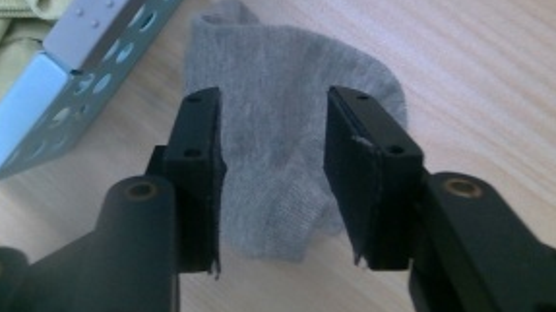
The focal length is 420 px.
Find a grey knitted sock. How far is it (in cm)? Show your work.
Position in the image: (274, 64)
Edge pixels: (229, 245), (315, 33)
Apparent size = sqrt((315 - 229)^2 + (245 - 33)^2) = 229 px
Real size ≈ 9.5 cm
Depth = focal length * real size / apparent size = 420 * 9.5 / 229 = 17.4 cm
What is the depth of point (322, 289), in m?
0.175
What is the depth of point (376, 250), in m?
0.077
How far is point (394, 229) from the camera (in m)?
0.076
